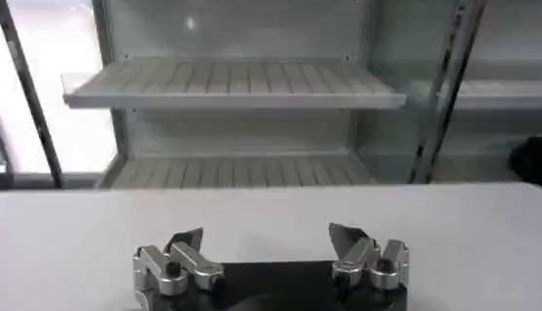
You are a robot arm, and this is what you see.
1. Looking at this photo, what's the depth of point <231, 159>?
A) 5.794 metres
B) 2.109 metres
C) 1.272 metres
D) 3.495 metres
C
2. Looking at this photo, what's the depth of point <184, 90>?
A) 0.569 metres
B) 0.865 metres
B
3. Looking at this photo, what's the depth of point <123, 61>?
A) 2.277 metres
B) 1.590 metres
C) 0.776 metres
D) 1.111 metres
D
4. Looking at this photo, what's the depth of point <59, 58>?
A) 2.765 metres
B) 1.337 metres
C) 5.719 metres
B
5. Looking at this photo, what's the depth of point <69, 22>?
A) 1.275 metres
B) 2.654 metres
A
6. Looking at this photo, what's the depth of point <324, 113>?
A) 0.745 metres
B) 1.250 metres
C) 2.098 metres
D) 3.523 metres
B
